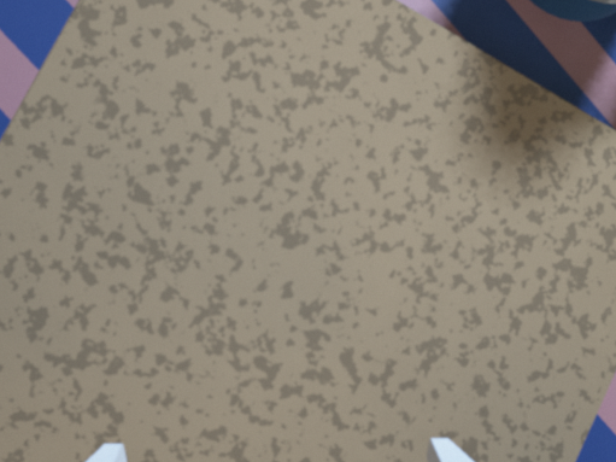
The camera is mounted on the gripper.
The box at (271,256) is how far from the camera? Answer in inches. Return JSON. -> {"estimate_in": 5.5}
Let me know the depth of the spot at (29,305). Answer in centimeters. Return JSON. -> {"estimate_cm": 12.8}
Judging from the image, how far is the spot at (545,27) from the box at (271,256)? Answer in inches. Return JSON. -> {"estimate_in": 5.4}
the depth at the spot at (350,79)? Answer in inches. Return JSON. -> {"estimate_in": 5.7}
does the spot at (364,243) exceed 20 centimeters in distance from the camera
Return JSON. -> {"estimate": false}
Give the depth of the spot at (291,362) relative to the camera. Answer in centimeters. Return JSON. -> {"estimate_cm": 14.2}
